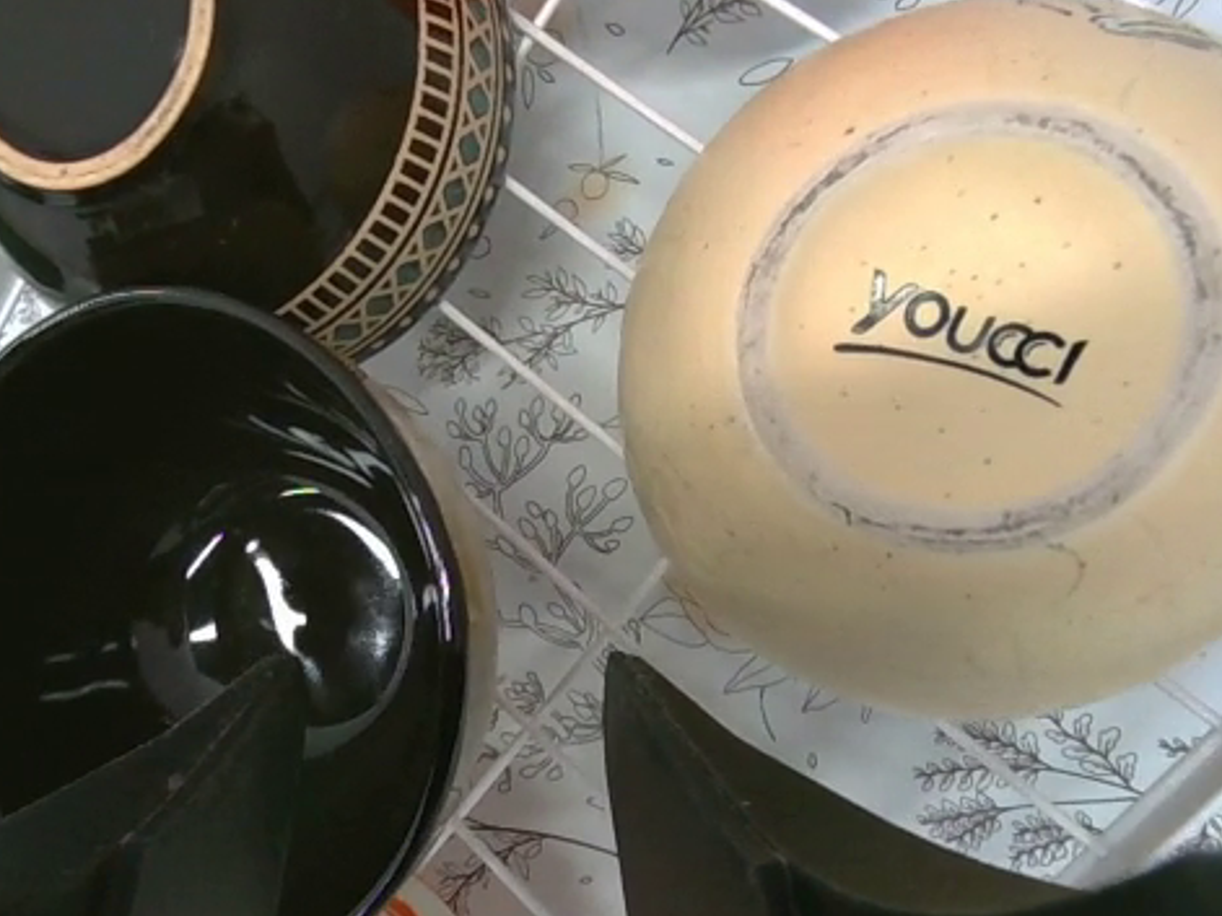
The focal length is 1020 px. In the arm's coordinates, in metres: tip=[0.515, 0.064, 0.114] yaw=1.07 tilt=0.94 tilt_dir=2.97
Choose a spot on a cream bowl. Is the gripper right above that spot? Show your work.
Cream bowl: pixel (966, 343)
Spot straight below the gripper: (450, 679)
Offset right in the image ≈ 0.068 m
Offset up in the image ≈ 0.043 m
Image right, in the arm's axes = (cos(yaw), sin(yaw)) = (cos(1.07), sin(1.07)) = (0.480, 0.877)
Image up, in the arm's axes = (-sin(yaw), cos(yaw)) = (-0.877, 0.480)
Move = offset right * image right + offset up * image up = 0.068 * (0.480, 0.877) + 0.043 * (-0.877, 0.480) = (-0.005, 0.080) m
New position = tip + move = (0.515, 0.064) + (-0.005, 0.080) = (0.510, 0.144) m
Distance to move = sqrt((-0.005)^2 + 0.080^2) = 0.080 m
Lined up (within 0.02 m)? 0.080 >= 0.02, so no
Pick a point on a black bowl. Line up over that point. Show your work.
Black bowl: pixel (151, 566)
Spot straight below the gripper: (450, 679)
Offset right in the image ≈ -0.078 m
Offset up in the image ≈ 0.015 m
Image right, in the arm's axes = (cos(yaw), sin(yaw)) = (cos(1.07), sin(1.07)) = (0.480, 0.877)
Image up, in the arm's axes = (-sin(yaw), cos(yaw)) = (-0.877, 0.480)
Move = offset right * image right + offset up * image up = -0.078 * (0.480, 0.877) + 0.015 * (-0.877, 0.480) = (-0.051, -0.061) m
New position = tip + move = (0.515, 0.064) + (-0.051, -0.061) = (0.464, 0.003) m
Distance to move = sqrt((-0.051)^2 + (-0.061)^2) = 0.080 m
Lined up already (within 0.02 m)? 0.080 >= 0.02, so no
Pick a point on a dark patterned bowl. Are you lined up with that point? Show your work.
Dark patterned bowl: pixel (201, 86)
Spot straight below the gripper: (450, 679)
Offset right in the image ≈ -0.034 m
Offset up in the image ≈ 0.087 m
Image right, in the arm's axes = (cos(yaw), sin(yaw)) = (cos(1.07), sin(1.07)) = (0.480, 0.877)
Image up, in the arm's axes = (-sin(yaw), cos(yaw)) = (-0.877, 0.480)
Move = offset right * image right + offset up * image up = -0.034 * (0.480, 0.877) + 0.087 * (-0.877, 0.480) = (-0.093, 0.012) m
New position = tip + move = (0.515, 0.064) + (-0.093, 0.012) = (0.422, 0.076) m
Distance to move = sqrt((-0.093)^2 + 0.012^2) = 0.094 m
Lined up (within 0.02 m)? 0.094 >= 0.02, so no
